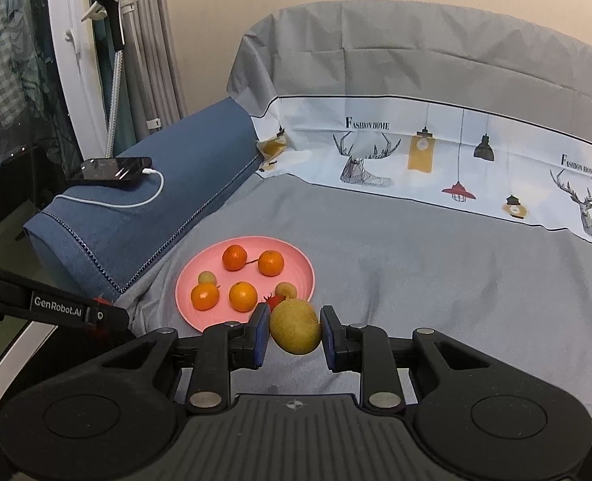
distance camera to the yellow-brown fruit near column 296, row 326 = 12.8 cm.
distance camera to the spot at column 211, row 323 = 38.8 cm.
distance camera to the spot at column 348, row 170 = 70.0 cm.
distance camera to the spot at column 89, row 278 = 33.6 cm.
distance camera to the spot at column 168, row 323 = 38.2 cm.
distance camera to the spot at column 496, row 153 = 62.9 cm.
